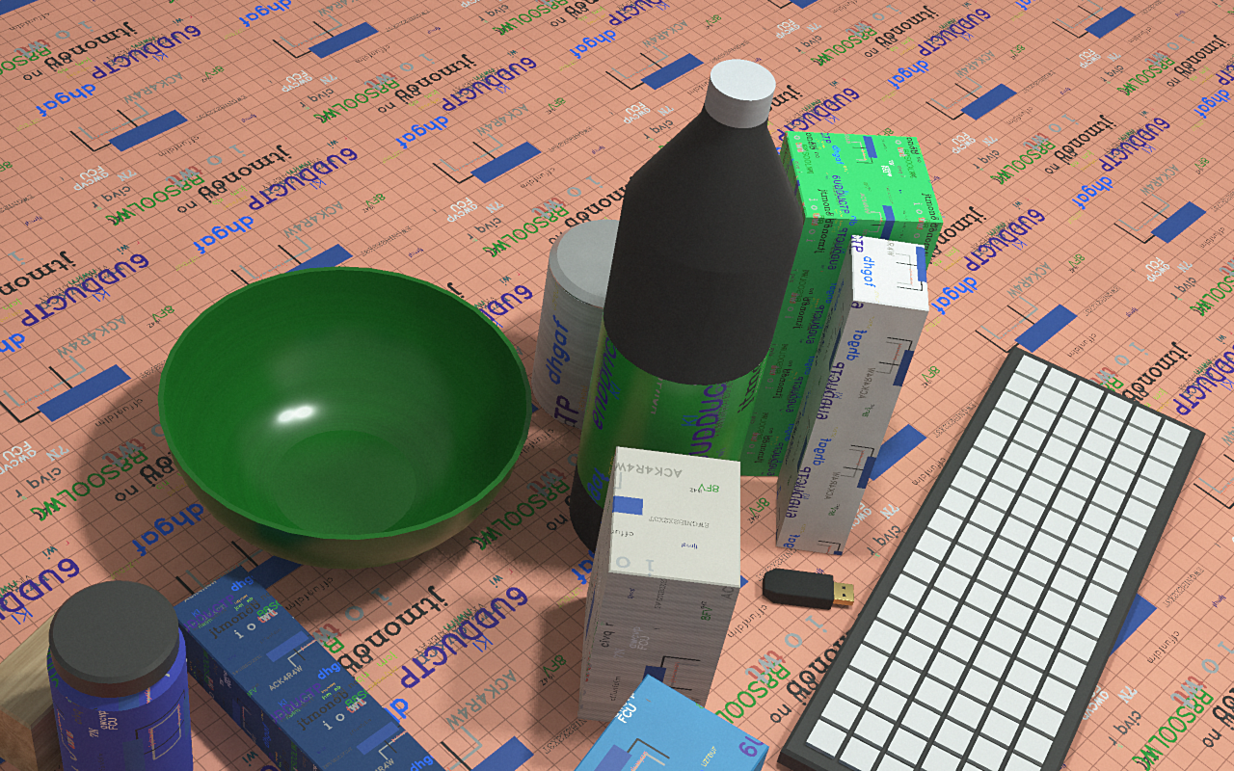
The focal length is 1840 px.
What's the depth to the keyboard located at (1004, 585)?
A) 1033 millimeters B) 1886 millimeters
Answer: A)
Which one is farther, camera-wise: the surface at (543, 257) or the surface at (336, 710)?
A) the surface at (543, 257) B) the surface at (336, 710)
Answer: A)
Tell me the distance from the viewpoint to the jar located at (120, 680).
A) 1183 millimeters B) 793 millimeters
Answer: B)
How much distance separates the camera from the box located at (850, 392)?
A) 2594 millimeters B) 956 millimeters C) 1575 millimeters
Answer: B)
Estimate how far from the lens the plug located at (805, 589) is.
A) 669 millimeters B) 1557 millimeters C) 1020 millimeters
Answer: C)
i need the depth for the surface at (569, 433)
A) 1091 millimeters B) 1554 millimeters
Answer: A)
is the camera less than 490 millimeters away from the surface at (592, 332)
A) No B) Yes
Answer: A)
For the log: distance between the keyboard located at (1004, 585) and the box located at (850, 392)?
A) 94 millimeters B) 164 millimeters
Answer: B)
